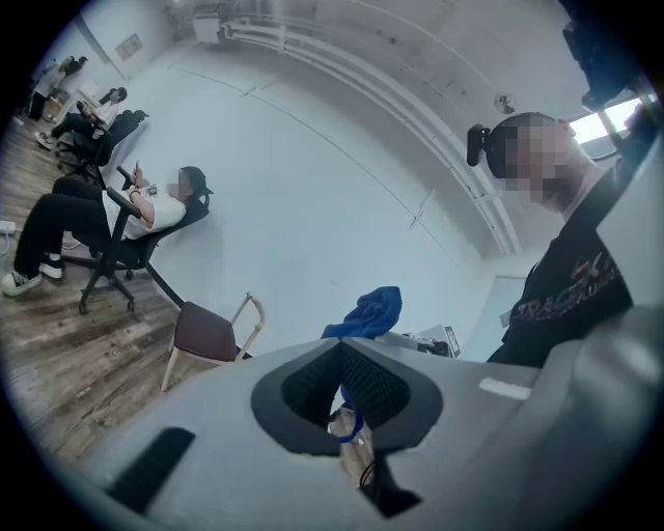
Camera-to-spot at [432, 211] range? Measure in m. 1.55 m
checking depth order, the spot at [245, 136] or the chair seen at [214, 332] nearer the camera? the chair seen at [214, 332]
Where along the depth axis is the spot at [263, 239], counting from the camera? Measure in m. 1.26 m
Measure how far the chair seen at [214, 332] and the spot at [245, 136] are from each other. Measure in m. 1.76 m
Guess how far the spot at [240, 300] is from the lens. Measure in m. 1.22 m
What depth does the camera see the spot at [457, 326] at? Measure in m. 1.61 m
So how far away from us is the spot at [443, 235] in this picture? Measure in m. 1.59 m
